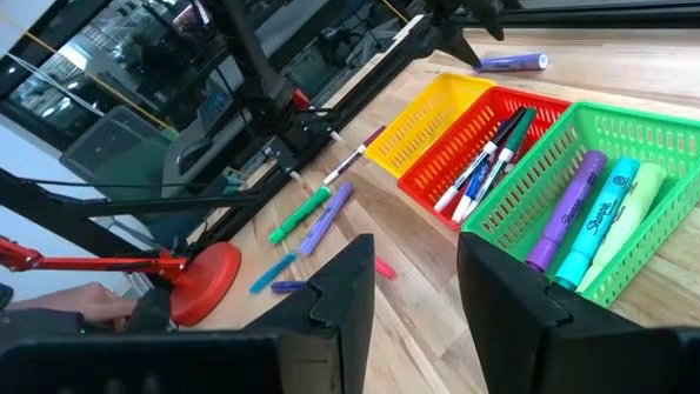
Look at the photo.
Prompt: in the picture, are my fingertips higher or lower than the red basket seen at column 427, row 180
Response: lower

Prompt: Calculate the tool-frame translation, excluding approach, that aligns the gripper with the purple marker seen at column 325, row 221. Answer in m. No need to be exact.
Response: left by 0.09 m, down by 0.19 m

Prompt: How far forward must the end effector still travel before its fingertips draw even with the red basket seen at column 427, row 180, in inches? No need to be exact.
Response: about 12 in

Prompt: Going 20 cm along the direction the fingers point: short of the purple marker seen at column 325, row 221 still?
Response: yes

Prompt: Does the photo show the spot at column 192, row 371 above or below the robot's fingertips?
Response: below

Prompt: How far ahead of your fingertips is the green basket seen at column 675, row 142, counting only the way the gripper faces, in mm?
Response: about 163 mm

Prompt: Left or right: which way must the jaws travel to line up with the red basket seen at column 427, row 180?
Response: right

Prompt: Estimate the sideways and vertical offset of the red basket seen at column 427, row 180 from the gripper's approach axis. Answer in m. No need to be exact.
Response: right by 0.04 m, down by 0.09 m

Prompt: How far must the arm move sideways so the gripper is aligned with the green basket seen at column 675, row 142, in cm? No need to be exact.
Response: right by 20 cm

